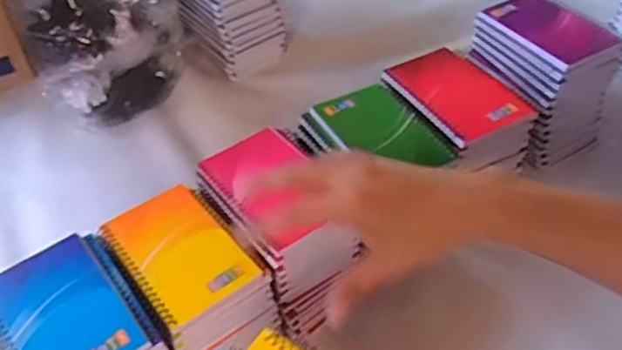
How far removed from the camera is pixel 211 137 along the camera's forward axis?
72.8 centimetres

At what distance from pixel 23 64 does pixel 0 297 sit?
454 mm

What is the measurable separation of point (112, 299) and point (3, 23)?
0.495 m

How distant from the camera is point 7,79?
0.806m

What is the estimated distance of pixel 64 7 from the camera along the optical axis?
2.390ft

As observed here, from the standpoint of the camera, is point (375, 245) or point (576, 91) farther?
point (576, 91)

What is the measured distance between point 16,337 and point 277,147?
25.5 cm

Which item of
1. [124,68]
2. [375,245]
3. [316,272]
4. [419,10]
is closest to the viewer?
[375,245]

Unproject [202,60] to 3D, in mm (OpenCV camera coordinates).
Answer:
(-154, -162, 859)

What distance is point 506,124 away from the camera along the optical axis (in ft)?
1.787

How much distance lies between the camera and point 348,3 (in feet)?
3.209

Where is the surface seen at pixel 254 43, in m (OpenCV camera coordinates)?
(-0.074, -0.174, 0.803)

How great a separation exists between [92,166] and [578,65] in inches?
21.20

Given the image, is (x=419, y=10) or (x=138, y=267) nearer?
(x=138, y=267)

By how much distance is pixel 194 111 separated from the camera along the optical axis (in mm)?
770

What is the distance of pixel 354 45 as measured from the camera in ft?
3.009

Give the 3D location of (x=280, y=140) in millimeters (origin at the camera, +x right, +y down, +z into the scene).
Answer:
(-27, -31, 554)

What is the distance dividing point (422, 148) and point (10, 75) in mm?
581

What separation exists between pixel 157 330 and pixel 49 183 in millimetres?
343

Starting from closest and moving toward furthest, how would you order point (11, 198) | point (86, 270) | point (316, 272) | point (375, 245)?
point (375, 245)
point (86, 270)
point (316, 272)
point (11, 198)

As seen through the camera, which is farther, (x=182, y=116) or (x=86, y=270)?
(x=182, y=116)

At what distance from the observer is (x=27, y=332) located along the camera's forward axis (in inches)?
16.89

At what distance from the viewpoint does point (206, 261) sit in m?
0.482
